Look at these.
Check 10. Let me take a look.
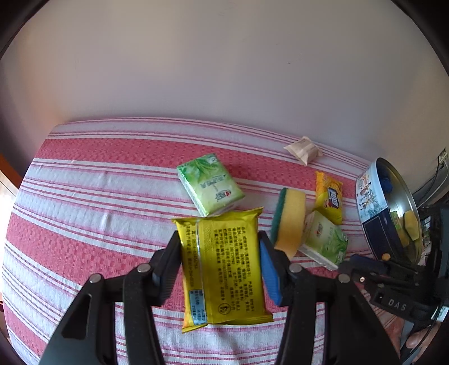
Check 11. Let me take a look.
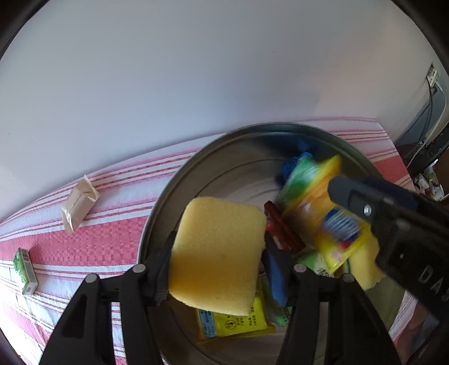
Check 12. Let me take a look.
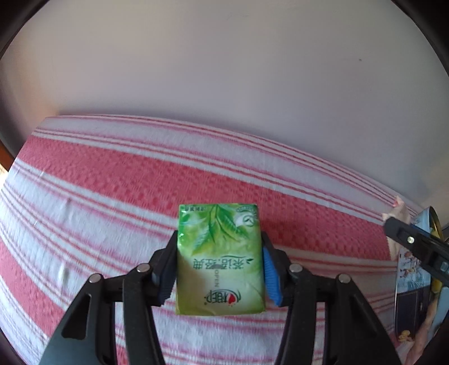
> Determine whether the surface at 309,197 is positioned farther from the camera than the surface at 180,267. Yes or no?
yes
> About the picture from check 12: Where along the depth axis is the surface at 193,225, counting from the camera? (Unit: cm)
10 cm
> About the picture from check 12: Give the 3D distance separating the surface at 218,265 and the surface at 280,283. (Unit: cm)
4 cm
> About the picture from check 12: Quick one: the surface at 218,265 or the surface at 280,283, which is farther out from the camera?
the surface at 218,265
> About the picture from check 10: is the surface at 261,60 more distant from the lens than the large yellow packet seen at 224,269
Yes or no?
yes
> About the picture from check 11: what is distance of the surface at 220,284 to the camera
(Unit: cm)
8 cm
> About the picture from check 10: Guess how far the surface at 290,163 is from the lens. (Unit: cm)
26 cm
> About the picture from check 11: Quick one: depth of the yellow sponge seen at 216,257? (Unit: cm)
8 cm
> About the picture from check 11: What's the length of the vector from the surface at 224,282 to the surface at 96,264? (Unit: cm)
17 cm
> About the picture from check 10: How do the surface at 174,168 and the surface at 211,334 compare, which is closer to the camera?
the surface at 211,334
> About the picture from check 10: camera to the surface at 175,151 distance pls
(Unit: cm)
23 cm
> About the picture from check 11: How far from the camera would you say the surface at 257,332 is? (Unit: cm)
9 cm
